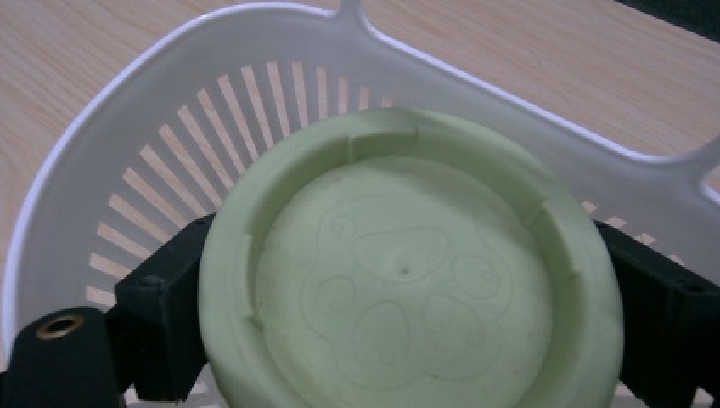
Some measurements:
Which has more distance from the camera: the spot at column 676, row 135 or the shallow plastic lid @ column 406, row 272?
the spot at column 676, row 135
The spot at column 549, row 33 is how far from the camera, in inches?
10.1 in
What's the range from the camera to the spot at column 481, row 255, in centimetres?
7.8 cm
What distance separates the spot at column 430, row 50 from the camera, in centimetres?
24.4 cm
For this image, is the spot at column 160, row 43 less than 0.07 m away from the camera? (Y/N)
N
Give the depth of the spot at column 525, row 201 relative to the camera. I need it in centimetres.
8.0 cm
